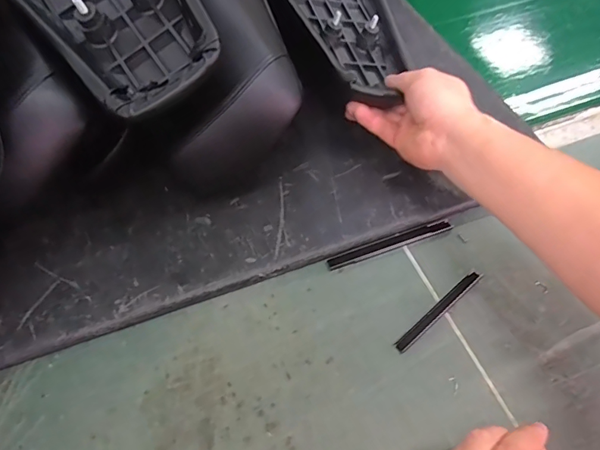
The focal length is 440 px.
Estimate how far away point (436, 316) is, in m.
0.41
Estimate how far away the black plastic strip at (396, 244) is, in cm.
45.2
